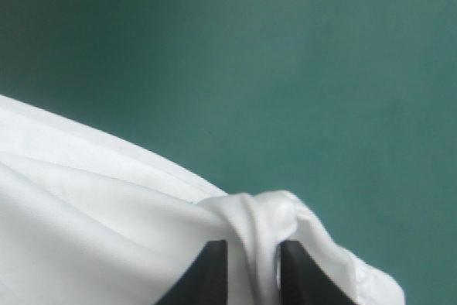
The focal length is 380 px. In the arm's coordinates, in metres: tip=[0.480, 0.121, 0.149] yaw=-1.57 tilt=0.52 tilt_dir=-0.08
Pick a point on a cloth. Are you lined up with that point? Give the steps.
Cloth: at (98, 212)
Spot straight below the gripper: (242, 254)
Offset right in the picture ≈ -0.061 m
Offset up in the picture ≈ 0.017 m
Picture right, in the arm's axes = (cos(yaw), sin(yaw)) = (cos(-1.57), sin(-1.57)) = (0.001, -1.000)
Picture up, in the arm's axes = (-sin(yaw), cos(yaw)) = (1.000, 0.001)
Move = offset right × picture right + offset up × picture up = -0.061 × (0.001, -1.000) + 0.017 × (1.000, 0.001) = (0.017, 0.061) m
Goal = tip + move = (0.480, 0.121) + (0.017, 0.061) = (0.497, 0.182) m
Length of the move = √(0.017² + 0.061²) = 0.063 m
Lined up (within 0.02 m)? 0.063 ≥ 0.02, so no
